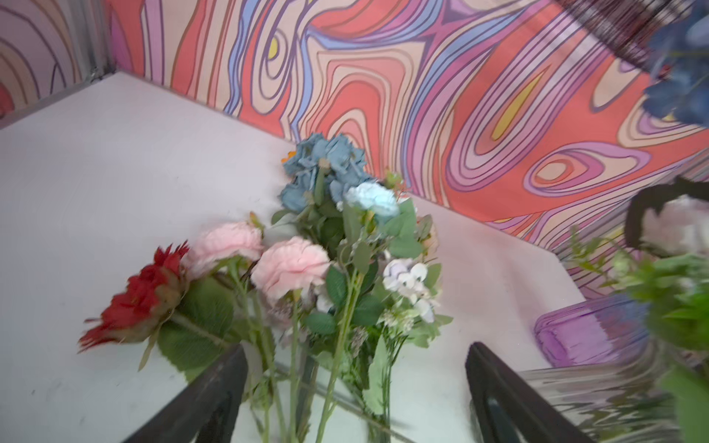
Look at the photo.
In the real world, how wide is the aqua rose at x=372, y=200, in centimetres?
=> I'd put it at 3.1 centimetres.
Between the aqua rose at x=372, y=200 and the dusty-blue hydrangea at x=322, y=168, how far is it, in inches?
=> Around 4.0 inches, point to point.
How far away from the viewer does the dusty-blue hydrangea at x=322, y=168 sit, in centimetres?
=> Somewhere near 35.4 centimetres.
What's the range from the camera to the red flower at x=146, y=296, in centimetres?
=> That's 18.5 centimetres.
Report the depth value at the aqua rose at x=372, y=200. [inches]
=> Around 11.5 inches.
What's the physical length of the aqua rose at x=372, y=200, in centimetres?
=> close to 6.3 centimetres
